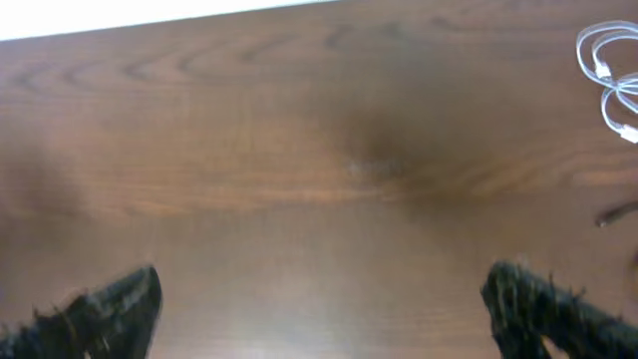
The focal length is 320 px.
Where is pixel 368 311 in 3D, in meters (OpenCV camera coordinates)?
(0.059, 0.150, 0.361)

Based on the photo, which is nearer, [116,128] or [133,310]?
[133,310]

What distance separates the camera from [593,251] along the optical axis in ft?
1.17

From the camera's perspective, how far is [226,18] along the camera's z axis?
21.32 inches

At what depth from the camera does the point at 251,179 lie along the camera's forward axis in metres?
0.43

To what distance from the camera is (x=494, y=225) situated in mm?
378

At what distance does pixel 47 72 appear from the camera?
543 mm

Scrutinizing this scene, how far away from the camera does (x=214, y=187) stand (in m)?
0.43

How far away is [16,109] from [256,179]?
43.4cm

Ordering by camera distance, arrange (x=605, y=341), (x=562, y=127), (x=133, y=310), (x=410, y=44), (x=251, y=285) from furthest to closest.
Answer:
(x=410, y=44) → (x=562, y=127) → (x=251, y=285) → (x=133, y=310) → (x=605, y=341)

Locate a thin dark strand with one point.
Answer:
(616, 213)

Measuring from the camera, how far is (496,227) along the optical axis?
0.38m

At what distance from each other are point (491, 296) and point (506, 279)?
0.01 m

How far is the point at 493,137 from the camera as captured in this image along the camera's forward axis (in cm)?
41.7

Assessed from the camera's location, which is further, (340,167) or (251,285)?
(340,167)

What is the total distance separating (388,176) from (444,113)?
119 mm

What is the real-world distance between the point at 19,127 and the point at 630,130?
0.87 metres

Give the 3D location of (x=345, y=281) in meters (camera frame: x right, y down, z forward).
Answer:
(0.034, 0.121, 0.375)
